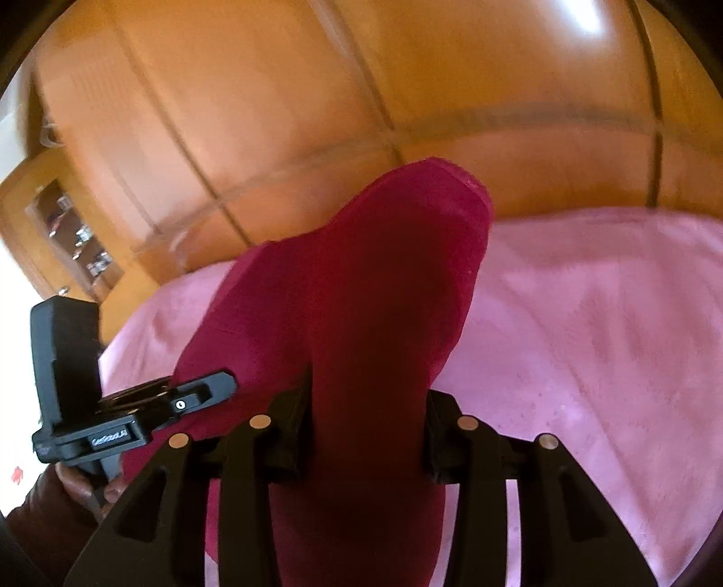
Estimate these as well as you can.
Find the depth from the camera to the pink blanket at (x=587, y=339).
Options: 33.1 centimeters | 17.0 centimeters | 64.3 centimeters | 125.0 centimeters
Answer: 17.0 centimeters
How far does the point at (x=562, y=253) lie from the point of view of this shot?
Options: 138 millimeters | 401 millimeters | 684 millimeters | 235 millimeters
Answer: 235 millimeters
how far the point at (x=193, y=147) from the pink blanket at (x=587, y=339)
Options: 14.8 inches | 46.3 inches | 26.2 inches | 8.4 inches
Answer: 26.2 inches
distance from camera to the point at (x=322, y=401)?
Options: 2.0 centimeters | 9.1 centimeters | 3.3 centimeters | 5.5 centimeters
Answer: 9.1 centimeters
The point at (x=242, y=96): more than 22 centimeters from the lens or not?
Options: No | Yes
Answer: Yes
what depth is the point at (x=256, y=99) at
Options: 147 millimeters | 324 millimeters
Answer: 324 millimeters
